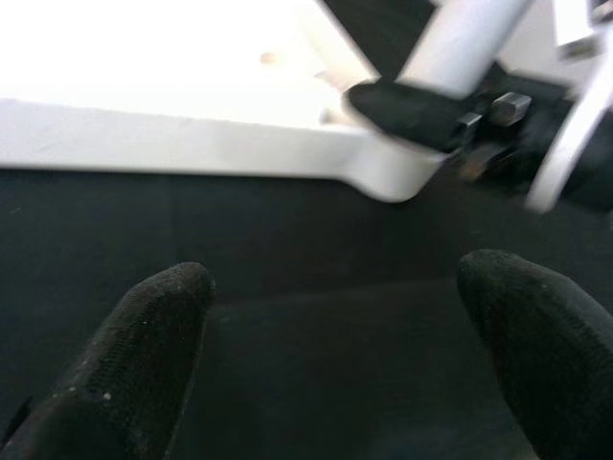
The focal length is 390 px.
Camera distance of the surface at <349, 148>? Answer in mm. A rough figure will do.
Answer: Approximately 241 millimeters.
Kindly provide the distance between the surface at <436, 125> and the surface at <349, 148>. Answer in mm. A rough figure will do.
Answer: Estimated: 67 millimeters.
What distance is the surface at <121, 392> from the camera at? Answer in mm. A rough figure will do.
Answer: Around 60 millimeters.
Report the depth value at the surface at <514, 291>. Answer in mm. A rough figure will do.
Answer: Depth: 79 millimeters.
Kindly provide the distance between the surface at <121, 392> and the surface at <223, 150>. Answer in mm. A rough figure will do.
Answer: I get 165 millimeters.
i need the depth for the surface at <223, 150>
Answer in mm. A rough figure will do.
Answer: 210 millimeters from the camera.
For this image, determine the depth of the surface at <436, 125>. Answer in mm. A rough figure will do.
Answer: I'd estimate 184 millimeters.
